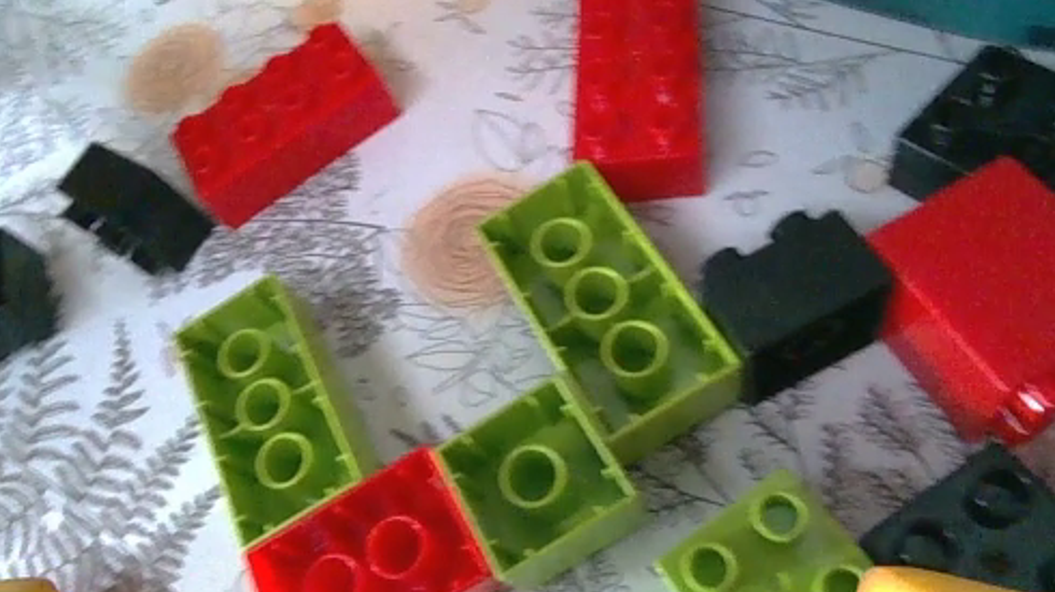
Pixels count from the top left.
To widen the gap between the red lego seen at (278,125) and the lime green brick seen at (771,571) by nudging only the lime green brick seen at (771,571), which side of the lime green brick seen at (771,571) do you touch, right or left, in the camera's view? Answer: left
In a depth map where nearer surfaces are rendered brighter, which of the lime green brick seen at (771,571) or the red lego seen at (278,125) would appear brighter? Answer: the lime green brick
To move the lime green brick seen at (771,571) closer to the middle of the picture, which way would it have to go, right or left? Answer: left
